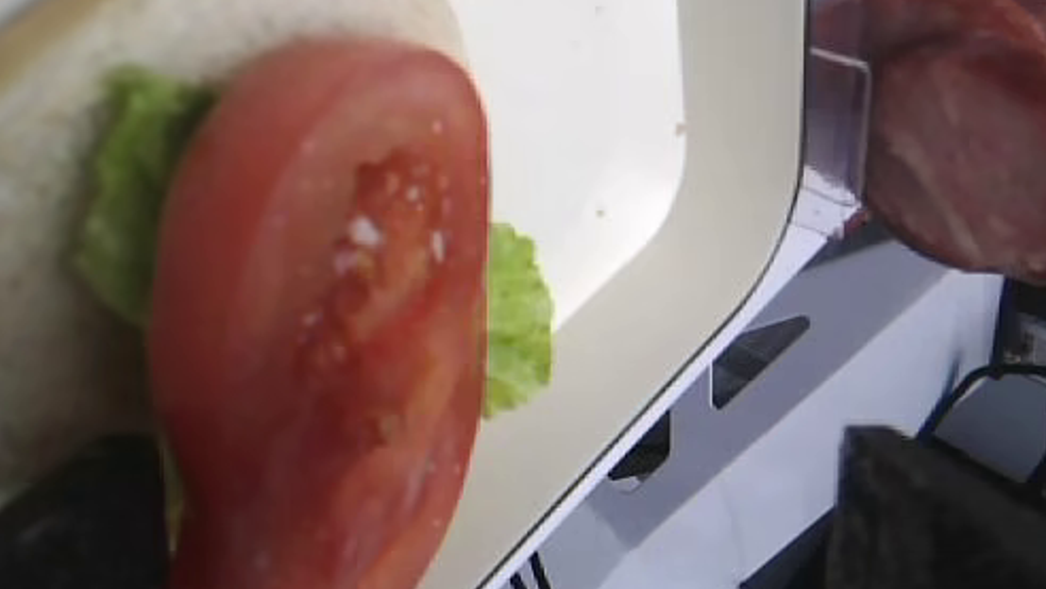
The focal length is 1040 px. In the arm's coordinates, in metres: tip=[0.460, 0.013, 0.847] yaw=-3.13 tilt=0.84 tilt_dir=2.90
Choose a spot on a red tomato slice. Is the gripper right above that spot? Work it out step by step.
Red tomato slice: pixel (315, 324)
Spot straight below the gripper: (410, 442)
Error right in the image ≈ -0.010 m
Error up in the image ≈ 0.021 m
Image right, in the arm's axes = (cos(yaw), sin(yaw)) = (cos(-3.13), sin(-3.13)) = (-1.000, -0.012)
Image up, in the arm's axes = (-sin(yaw), cos(yaw)) = (0.012, -1.000)
Move = error right × image right + error up × image up = -0.010 × (-1.000, -0.012) + 0.021 × (0.012, -1.000) = (0.010, -0.021) m
Goal = tip + move = (0.460, 0.013) + (0.010, -0.021) = (0.470, -0.008) m
Length of the move = √(0.010² + (-0.021)²) = 0.023 m
Lined up (within 0.02 m)? 0.023 ≥ 0.02, so no
